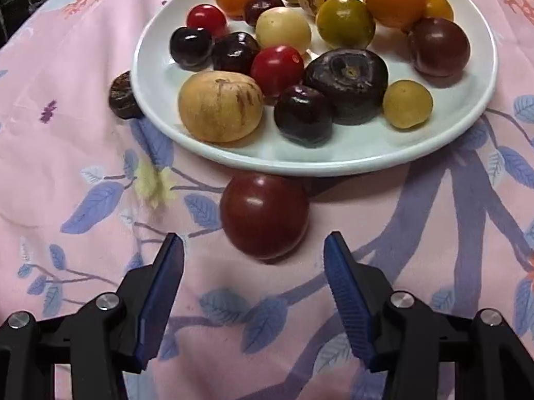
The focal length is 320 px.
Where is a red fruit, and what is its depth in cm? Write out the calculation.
Position in the image: (263, 210)
Edges: (219, 211), (307, 222)
Size in the image = √((307 - 219)² + (222 - 211)²) = 89 px
True size ≈ 3.7 cm
Distance from the camera = focal length × true size / size in the image = 320 × 3.7 / 89 = 13.3 cm
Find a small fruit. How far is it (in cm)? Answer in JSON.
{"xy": [221, 105], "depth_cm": 14.8}
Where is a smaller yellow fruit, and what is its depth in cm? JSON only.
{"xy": [438, 7], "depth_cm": 17.0}
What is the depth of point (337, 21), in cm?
18.2
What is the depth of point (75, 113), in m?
0.24
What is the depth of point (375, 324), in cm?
7.0
